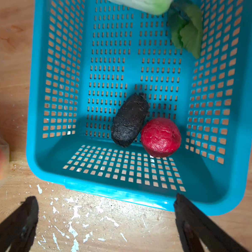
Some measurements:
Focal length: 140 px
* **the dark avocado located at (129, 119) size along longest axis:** 8.7 cm
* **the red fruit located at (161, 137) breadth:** 5.8 cm
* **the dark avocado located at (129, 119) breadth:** 4.9 cm
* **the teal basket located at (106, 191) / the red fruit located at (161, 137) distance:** 10.5 cm
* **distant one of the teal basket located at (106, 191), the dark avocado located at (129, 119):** the dark avocado
